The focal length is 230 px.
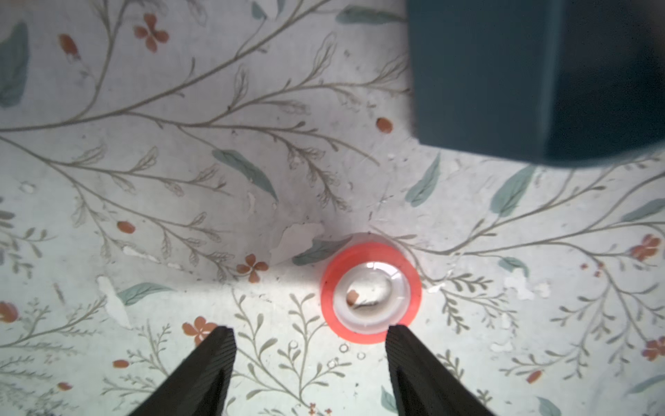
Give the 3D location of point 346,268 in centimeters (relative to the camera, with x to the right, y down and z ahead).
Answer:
(1.5, 2.9, 11.7)

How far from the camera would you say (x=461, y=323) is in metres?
0.13

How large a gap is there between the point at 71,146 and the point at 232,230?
2.93 inches

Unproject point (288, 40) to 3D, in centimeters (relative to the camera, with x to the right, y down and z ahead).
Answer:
(-1.1, -6.2, 9.2)

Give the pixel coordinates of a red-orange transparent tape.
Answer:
(370, 293)

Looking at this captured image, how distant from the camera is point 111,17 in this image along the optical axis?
8.8 centimetres

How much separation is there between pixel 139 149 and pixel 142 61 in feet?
0.11

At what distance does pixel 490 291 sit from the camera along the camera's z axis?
123 millimetres

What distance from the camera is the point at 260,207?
0.355 feet

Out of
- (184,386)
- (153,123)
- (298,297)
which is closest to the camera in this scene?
(184,386)

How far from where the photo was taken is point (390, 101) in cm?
9.9

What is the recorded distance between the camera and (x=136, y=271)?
11.5cm

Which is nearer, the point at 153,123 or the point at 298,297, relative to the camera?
the point at 153,123

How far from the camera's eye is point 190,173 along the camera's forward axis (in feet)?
0.34

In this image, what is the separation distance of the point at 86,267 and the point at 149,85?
0.09 metres

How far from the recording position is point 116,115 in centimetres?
9.7

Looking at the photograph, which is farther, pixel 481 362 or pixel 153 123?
pixel 481 362

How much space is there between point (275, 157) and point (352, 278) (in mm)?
67
